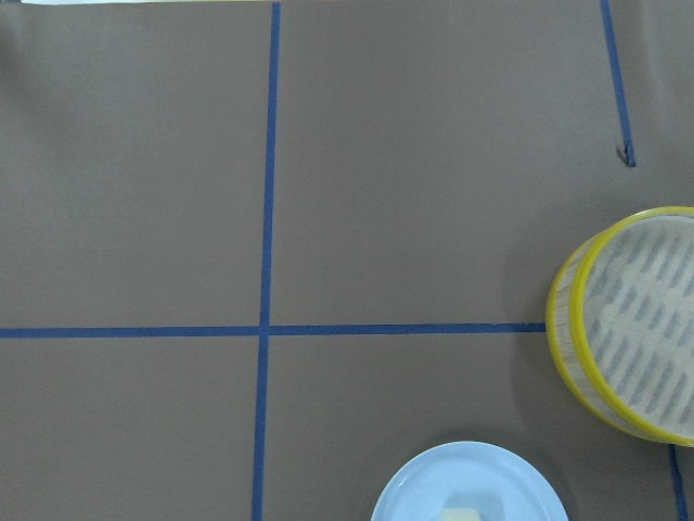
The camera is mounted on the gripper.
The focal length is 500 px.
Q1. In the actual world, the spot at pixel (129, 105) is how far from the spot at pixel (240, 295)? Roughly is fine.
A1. 257 mm.

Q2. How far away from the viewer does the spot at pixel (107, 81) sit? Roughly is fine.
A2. 578 mm.

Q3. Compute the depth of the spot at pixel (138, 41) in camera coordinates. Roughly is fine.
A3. 591 mm.

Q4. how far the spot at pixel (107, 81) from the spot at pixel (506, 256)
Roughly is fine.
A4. 489 mm.

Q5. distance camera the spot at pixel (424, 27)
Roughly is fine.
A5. 598 mm.

